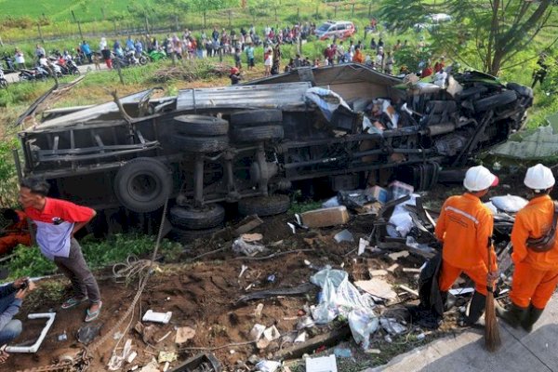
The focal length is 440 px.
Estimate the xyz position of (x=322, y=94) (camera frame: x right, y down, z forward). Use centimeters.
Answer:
(75, -158, 760)

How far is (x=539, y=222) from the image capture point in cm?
377

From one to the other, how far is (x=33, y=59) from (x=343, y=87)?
2146 cm

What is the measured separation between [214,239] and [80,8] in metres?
38.5

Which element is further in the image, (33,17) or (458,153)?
(33,17)

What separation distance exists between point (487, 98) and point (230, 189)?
5.39 metres

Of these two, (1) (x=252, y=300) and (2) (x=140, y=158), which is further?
(2) (x=140, y=158)

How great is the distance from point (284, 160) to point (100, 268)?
11.5 feet

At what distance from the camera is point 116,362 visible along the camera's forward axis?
14.0 feet

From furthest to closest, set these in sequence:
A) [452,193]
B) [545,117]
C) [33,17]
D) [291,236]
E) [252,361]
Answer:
[33,17] > [545,117] > [452,193] > [291,236] > [252,361]

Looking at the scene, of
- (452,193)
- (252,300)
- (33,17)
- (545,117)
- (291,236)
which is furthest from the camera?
(33,17)

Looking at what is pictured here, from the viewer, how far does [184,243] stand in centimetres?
695

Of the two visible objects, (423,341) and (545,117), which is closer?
(423,341)

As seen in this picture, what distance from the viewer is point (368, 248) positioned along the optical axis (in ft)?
19.8

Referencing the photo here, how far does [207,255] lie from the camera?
6.29 meters

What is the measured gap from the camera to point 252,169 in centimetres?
722

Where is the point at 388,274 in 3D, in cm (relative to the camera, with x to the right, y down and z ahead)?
(134, 109, 543)

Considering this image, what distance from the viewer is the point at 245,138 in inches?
274

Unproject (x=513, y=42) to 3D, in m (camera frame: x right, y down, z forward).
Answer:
(6.19, -3.79, 11.62)

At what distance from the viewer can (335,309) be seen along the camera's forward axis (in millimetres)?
4668

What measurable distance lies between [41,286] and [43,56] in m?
20.5

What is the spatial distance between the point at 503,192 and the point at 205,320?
20.6 ft

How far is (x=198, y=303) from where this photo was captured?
5035mm
